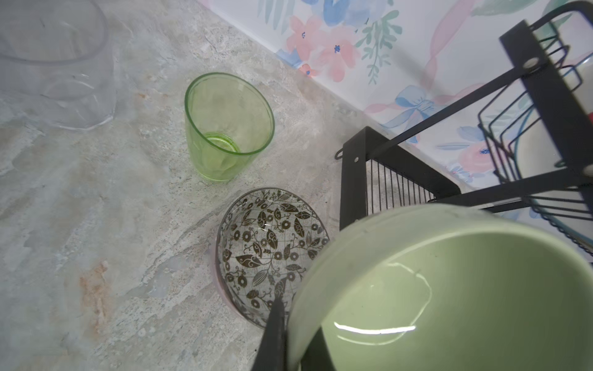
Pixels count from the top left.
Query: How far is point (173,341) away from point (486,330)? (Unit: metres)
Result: 0.233 metres
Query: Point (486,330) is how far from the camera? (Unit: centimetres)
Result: 9.8 centimetres
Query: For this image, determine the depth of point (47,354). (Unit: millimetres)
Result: 155 millimetres
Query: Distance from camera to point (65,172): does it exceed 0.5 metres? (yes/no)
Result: no
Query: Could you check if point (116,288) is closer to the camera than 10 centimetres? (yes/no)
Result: no
